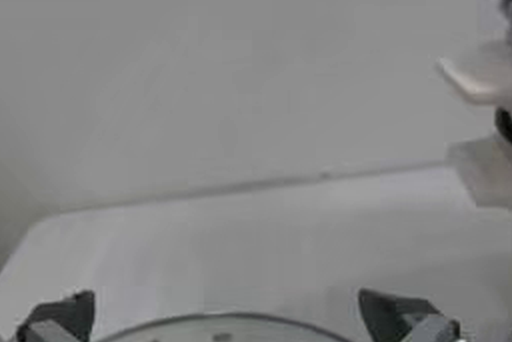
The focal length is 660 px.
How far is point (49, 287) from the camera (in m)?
0.606
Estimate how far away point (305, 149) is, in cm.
73.1
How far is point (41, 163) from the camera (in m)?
0.757
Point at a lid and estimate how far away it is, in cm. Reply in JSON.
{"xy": [203, 337], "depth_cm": 48.5}
